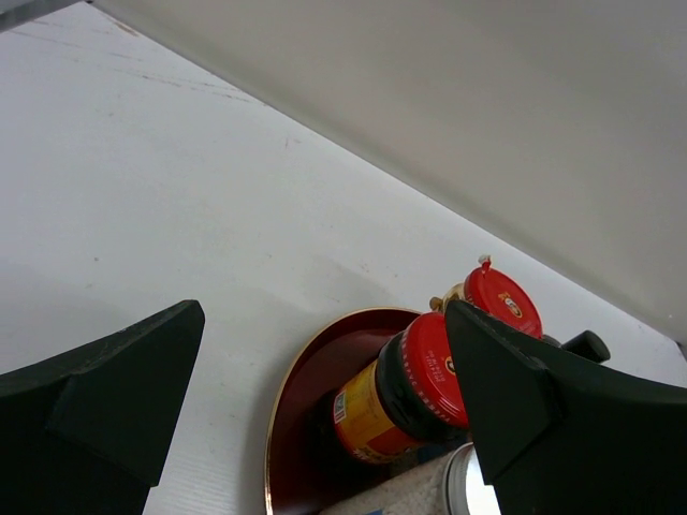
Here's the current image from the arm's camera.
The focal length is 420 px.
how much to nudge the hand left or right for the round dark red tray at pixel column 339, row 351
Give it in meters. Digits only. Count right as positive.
0.008
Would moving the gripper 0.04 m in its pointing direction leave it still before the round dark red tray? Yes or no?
yes
